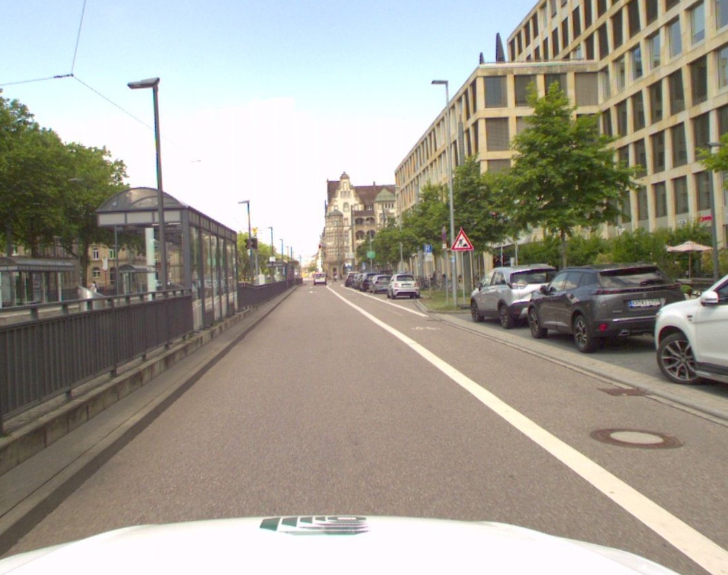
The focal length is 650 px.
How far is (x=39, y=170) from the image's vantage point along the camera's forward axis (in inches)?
1811

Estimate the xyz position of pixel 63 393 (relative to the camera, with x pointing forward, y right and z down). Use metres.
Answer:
(6.01, -2.90, 1.00)

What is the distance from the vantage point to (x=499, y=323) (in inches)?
747

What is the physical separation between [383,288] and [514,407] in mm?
41816

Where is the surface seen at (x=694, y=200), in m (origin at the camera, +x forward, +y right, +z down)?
(46.71, 22.26, -5.93)

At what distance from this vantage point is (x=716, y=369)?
822 centimetres

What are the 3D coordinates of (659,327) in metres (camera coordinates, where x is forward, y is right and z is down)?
(9.27, 3.95, 0.53)

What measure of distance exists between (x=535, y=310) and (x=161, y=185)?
852 cm

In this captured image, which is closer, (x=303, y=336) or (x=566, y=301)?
(x=566, y=301)

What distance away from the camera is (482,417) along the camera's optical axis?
704 cm

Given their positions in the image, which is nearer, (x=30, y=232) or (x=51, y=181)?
(x=51, y=181)

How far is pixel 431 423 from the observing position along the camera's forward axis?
6.68 meters

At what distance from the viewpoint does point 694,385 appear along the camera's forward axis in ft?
28.7

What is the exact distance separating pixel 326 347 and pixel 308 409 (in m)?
6.36

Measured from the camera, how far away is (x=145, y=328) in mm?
9011

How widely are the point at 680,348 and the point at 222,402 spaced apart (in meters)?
5.95

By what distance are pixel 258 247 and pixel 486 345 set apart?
62.0 feet

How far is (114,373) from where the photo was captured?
7.54m

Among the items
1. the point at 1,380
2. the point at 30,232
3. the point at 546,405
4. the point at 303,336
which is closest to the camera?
the point at 1,380

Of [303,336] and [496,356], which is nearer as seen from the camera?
[496,356]

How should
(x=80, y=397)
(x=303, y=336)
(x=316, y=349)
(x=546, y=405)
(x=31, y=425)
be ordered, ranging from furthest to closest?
(x=303, y=336), (x=316, y=349), (x=546, y=405), (x=80, y=397), (x=31, y=425)

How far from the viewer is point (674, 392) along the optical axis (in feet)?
27.7

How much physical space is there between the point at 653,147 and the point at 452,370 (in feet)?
156
